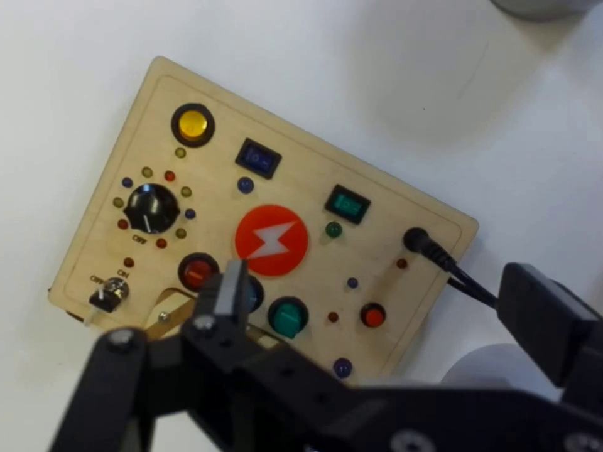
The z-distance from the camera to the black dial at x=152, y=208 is 23.8 centimetres.
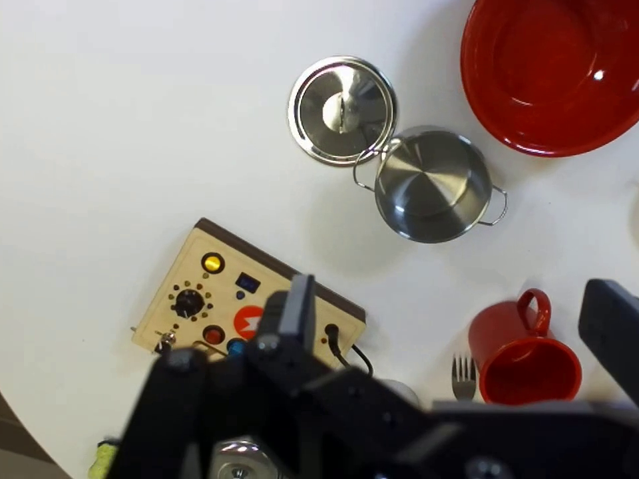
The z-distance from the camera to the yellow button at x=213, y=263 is 47.4 centimetres.
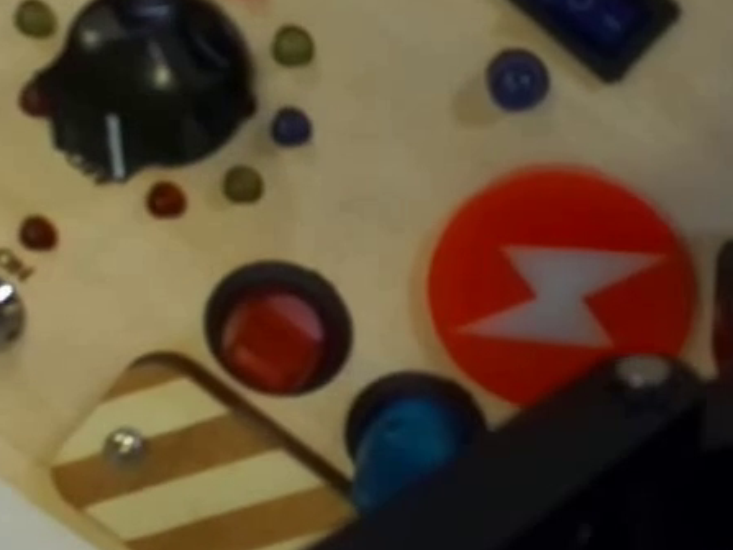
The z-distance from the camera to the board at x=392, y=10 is 16.5 centimetres.
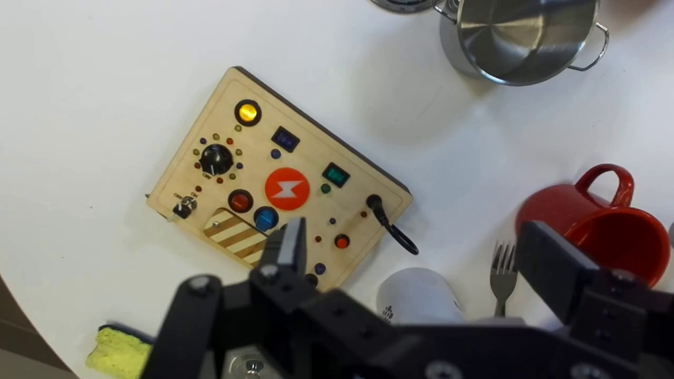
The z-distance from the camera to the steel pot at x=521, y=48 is 32.4 centimetres.
